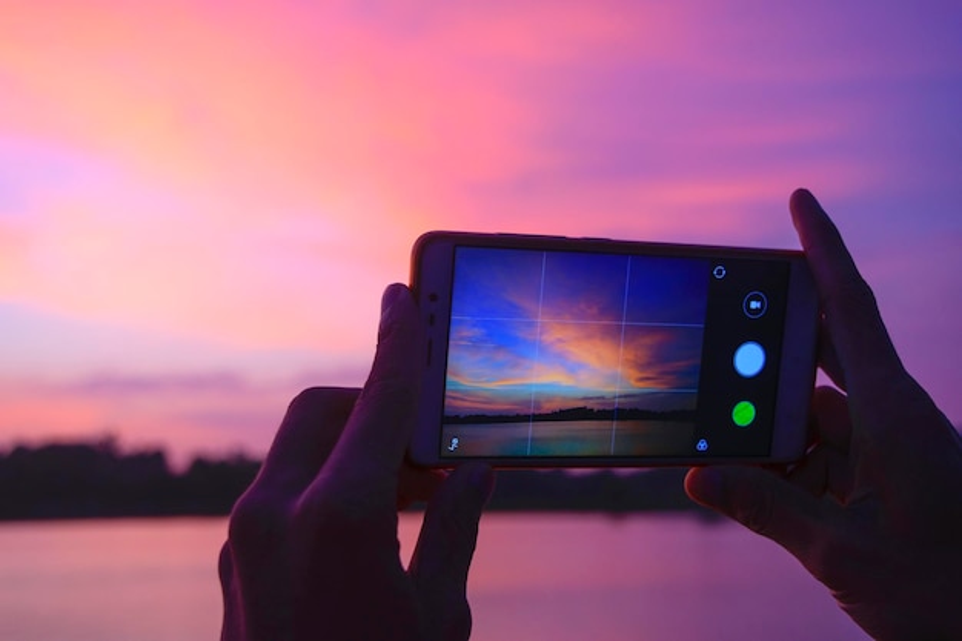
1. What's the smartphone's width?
Approximately 8.3 centimetres
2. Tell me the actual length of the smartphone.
Approximately 14.4 centimetres
